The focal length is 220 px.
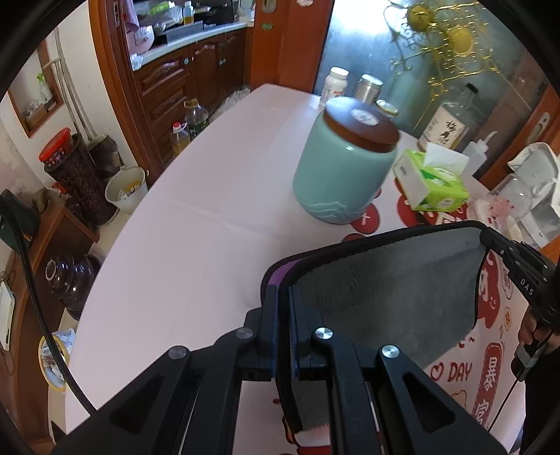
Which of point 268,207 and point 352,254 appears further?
point 268,207

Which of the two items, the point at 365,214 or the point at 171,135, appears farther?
the point at 171,135

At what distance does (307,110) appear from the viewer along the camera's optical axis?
42.1cm

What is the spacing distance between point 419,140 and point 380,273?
0.472 m

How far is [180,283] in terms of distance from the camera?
0.749ft

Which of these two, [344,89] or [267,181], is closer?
[267,181]

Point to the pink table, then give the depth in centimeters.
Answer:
(196,224), 26.4 centimeters

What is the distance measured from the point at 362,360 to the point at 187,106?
5.031 feet

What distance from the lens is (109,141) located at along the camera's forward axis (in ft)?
2.781

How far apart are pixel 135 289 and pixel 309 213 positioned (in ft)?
0.815

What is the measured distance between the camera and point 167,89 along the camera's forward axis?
894 mm

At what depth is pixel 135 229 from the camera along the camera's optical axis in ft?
0.823

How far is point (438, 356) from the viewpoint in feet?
0.540

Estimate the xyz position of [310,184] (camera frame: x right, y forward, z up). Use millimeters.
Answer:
(37, 247, 62)

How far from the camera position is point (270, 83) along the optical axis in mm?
494

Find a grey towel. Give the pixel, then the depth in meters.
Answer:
[389,291], 0.153 meters

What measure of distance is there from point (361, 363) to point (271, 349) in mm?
33

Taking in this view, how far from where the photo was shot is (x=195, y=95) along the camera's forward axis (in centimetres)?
115.4

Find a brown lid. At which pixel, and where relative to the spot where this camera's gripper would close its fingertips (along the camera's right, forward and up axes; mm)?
(362, 124), offset (83, 51, 147)

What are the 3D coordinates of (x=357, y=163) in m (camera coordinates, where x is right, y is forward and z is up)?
(0.076, 0.191, 0.072)
